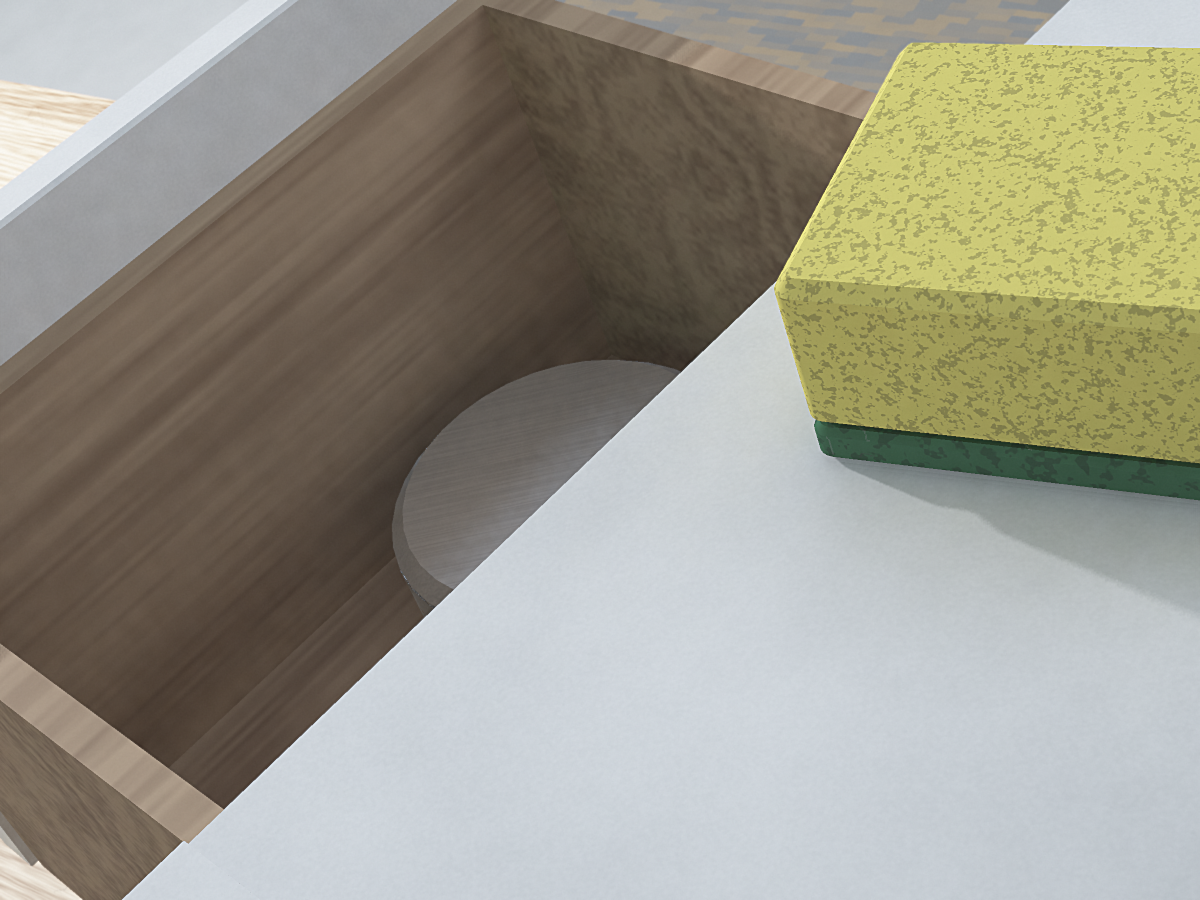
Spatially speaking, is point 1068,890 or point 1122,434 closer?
point 1068,890

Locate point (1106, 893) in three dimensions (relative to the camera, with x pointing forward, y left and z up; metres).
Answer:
(0.244, -0.057, -0.050)

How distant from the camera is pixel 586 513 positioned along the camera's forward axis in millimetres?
312

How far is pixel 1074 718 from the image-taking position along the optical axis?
0.26 m

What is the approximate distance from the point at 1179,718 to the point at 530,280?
1.023 feet

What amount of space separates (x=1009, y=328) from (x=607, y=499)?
0.224 feet

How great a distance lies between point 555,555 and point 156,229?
0.650ft

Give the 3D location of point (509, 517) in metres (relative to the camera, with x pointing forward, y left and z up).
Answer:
(0.494, 0.021, -0.015)

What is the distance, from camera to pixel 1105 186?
0.920ft

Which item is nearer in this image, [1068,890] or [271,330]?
[1068,890]

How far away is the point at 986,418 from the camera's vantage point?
0.937 ft

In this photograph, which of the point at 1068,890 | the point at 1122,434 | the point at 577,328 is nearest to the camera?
the point at 1068,890

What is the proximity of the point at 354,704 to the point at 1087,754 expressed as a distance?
100 mm

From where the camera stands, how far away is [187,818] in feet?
1.15

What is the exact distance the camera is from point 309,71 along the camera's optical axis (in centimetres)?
48.7

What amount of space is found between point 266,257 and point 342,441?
56 millimetres

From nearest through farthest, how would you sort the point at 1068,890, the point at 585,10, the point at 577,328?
1. the point at 1068,890
2. the point at 585,10
3. the point at 577,328

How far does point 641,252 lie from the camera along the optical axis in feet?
1.75

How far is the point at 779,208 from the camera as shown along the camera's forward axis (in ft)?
1.56

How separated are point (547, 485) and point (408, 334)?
0.186ft

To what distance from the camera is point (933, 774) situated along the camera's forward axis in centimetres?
26.3

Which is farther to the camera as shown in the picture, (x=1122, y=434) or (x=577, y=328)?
(x=577, y=328)

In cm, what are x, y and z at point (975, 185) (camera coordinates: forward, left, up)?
(28.8, -5.0, 3.5)
